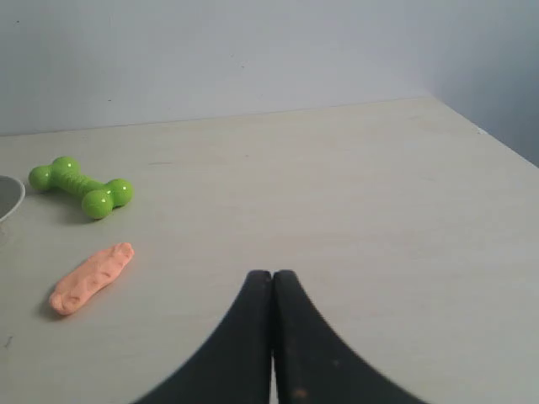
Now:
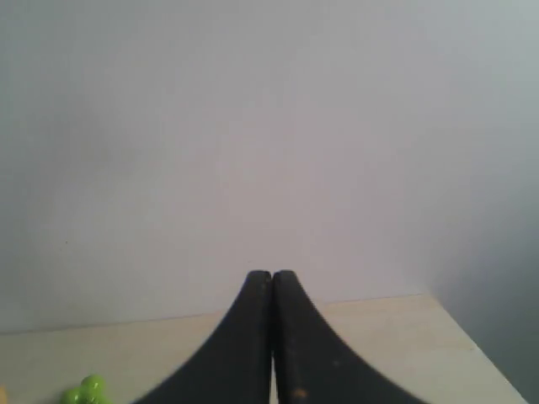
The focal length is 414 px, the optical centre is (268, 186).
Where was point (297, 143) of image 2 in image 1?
out of view
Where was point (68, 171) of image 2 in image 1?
out of view
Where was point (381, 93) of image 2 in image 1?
out of view
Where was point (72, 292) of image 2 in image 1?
[33, 84]
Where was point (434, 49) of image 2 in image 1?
out of view
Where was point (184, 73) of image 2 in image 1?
out of view
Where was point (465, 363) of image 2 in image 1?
[469, 141]
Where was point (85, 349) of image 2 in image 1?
[55, 144]
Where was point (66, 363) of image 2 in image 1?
[34, 154]
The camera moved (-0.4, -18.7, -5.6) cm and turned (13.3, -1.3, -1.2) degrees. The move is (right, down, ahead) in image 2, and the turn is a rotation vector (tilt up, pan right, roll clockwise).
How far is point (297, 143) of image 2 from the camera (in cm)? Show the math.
Match in image 1: out of view, so can't triangulate
Estimated depth ≈ 64.9 cm
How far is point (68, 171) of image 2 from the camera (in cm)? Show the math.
Match in image 1: out of view, so can't triangulate
Estimated depth ≈ 62.5 cm
